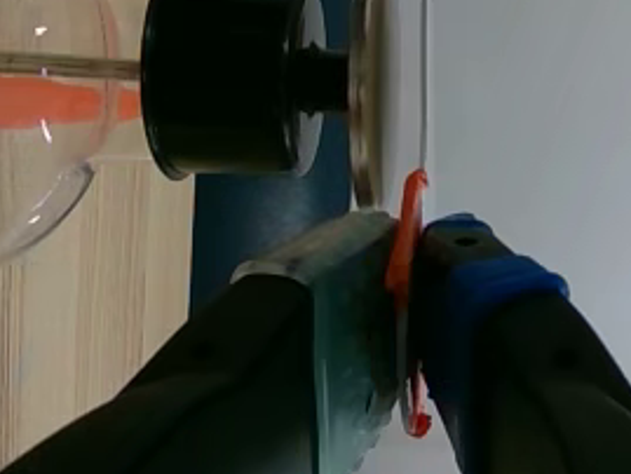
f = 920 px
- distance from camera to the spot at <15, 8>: 16 centimeters
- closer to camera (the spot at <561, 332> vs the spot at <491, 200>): the spot at <561, 332>
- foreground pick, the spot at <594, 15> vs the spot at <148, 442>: the spot at <148, 442>
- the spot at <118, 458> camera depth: 8 centimeters
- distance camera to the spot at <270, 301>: 10 centimeters
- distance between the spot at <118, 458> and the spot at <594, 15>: 117 centimeters
